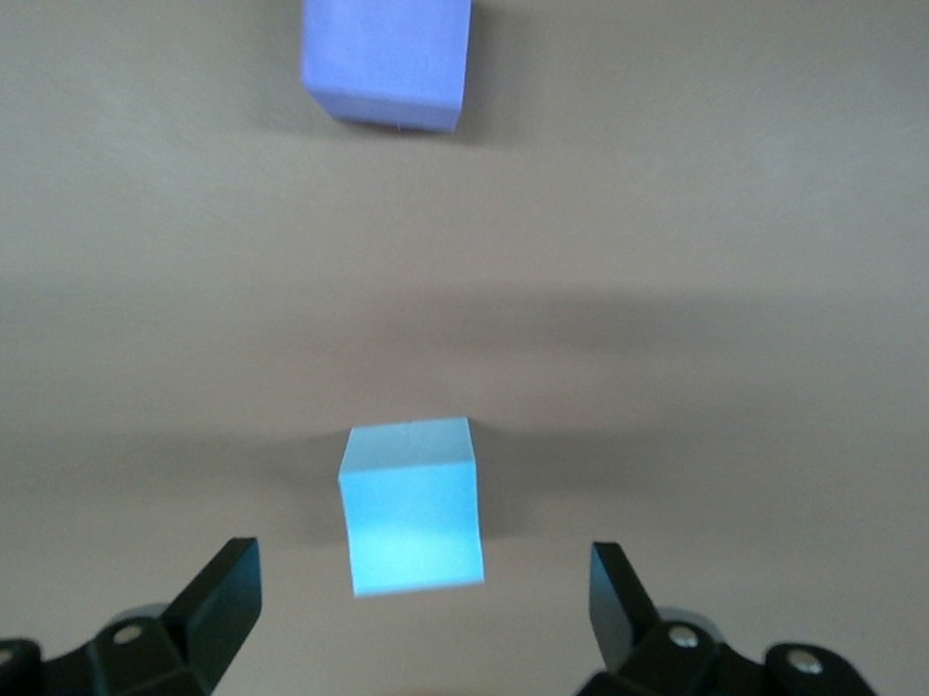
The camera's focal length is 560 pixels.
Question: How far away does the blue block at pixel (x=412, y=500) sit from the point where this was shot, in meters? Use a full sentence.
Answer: In this image, the depth of the blue block at pixel (x=412, y=500) is roughly 0.246 m.

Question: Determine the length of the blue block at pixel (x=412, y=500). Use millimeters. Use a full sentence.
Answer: In real life, the blue block at pixel (x=412, y=500) is about 82 mm long.

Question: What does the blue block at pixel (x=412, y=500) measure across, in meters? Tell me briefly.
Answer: The blue block at pixel (x=412, y=500) is roughly 0.058 m across.

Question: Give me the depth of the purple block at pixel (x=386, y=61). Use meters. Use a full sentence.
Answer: Measured from the camera, the purple block at pixel (x=386, y=61) is 0.207 m away.

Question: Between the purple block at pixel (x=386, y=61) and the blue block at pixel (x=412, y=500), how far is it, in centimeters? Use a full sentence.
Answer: distance from the blue block at pixel (x=412, y=500) to the purple block at pixel (x=386, y=61) is roughly 17.8 cm

